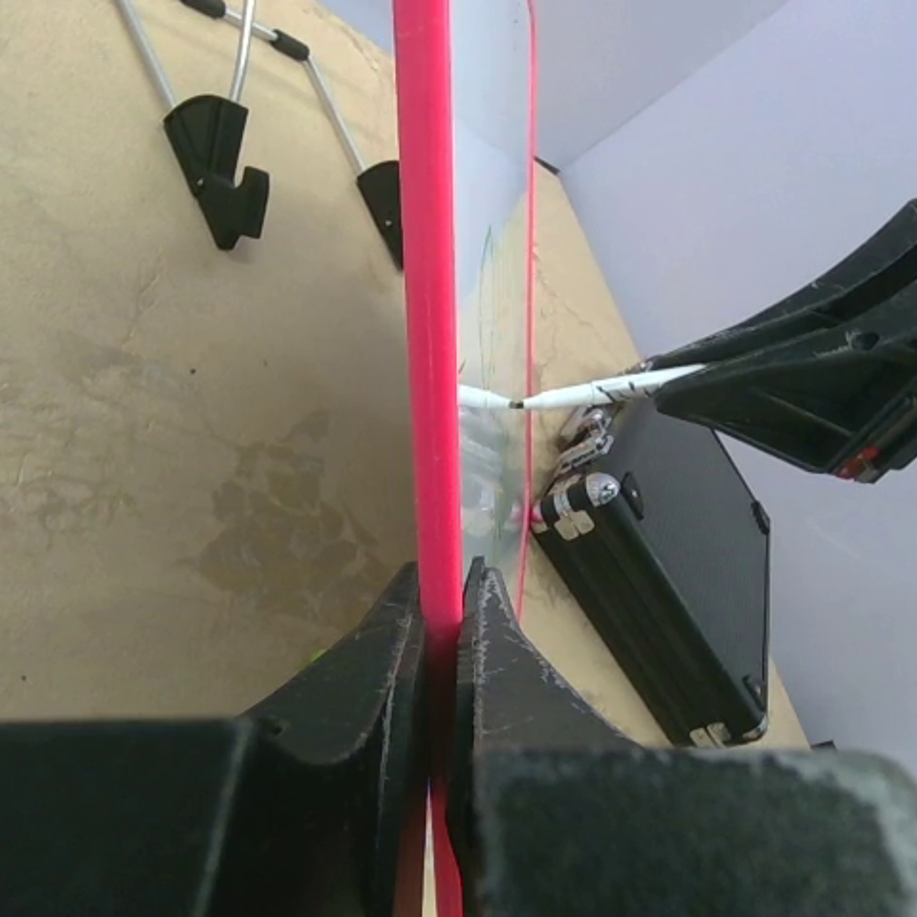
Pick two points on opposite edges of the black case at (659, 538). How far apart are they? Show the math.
Physical span ≈ 23.2 cm
Opposite edges: (578, 416), (767, 699)
Span in pixels = √((767 − 578)² + (699 − 416)²) = 340 px
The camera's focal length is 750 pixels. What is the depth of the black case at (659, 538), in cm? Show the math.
Distance = focal length × physical span / span in pixels = 750 × 23.2 / 340 = 51.2 cm
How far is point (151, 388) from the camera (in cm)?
28.5
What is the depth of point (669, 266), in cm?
86.8
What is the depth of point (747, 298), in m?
0.819
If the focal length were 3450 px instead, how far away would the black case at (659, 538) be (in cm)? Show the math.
Distance = focal length × physical span / span in pixels = 3450 × 23.2 / 340 = 235.4 cm
